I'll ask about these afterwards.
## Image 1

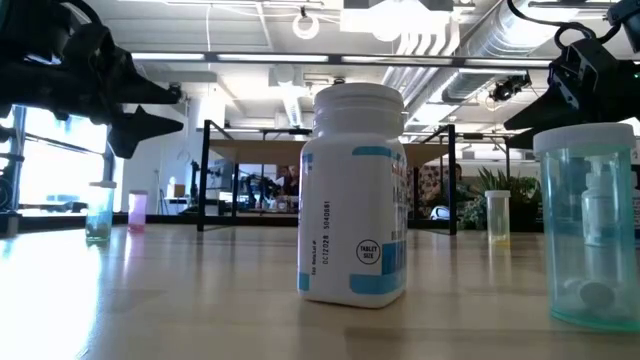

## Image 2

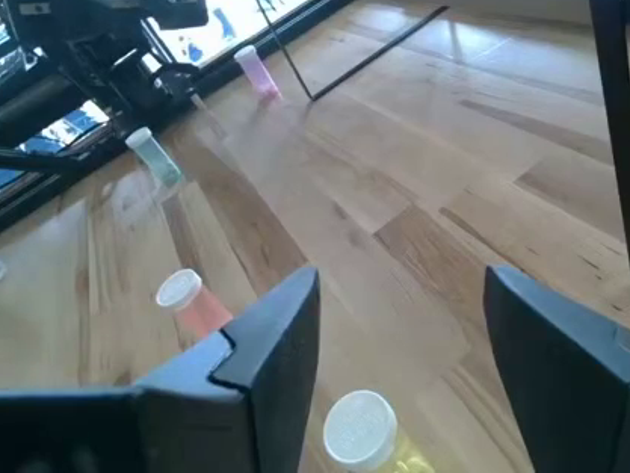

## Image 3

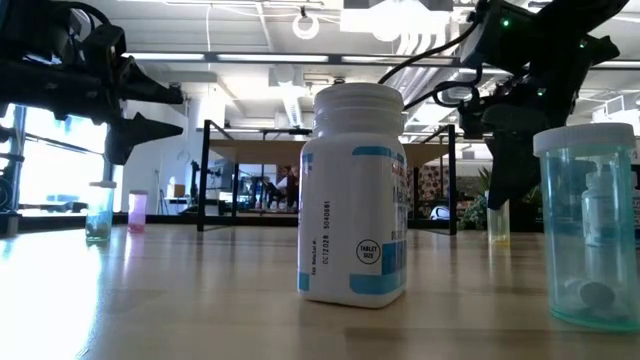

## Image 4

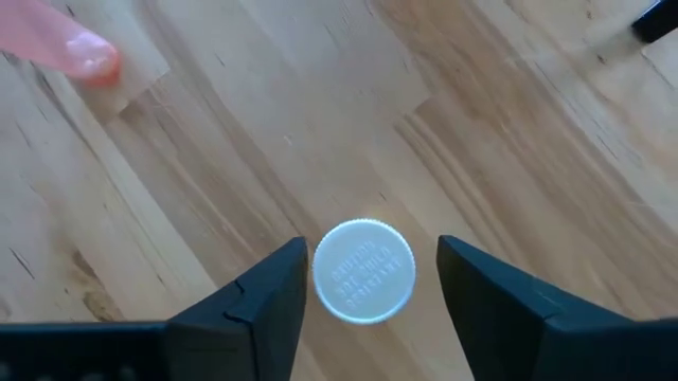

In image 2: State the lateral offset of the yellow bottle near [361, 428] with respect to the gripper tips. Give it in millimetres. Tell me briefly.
My estimate is 11 mm to the left.
